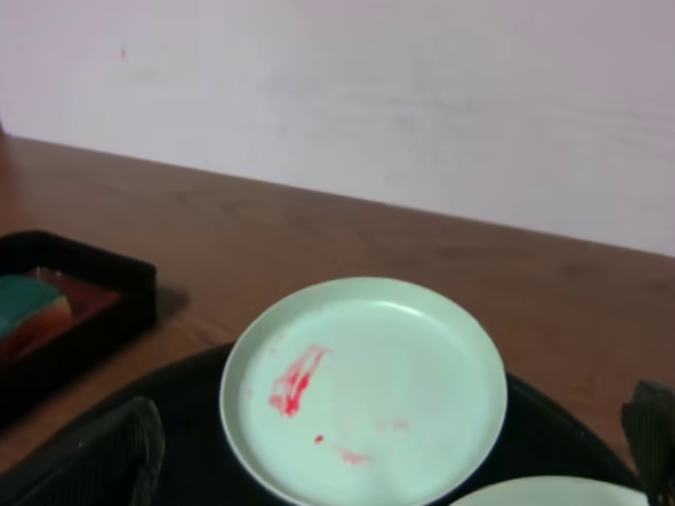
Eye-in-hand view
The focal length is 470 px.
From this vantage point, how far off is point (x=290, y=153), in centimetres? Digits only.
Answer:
68.5
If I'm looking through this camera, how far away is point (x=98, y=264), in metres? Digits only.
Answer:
0.451
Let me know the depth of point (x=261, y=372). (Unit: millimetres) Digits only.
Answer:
329
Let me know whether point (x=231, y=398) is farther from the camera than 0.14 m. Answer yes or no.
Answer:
Yes
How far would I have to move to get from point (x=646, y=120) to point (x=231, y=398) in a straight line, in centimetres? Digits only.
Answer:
50.3
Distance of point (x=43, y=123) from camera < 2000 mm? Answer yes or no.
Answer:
Yes
